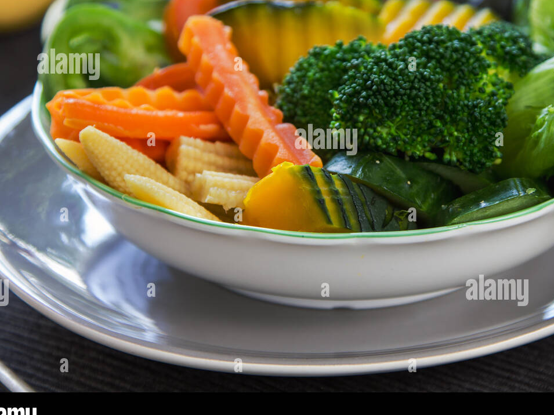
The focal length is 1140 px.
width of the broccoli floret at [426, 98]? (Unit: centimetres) roughly 6.0 cm
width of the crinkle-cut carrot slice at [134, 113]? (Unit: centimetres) roughly 1.8 cm
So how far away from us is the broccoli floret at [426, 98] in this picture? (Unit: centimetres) roughly 39.7 cm
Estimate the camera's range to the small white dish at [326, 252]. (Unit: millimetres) roughly 348 mm
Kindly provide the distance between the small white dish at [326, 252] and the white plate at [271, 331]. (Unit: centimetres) roughly 3.8 cm
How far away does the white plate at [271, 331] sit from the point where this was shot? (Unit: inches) roughly 14.5 in
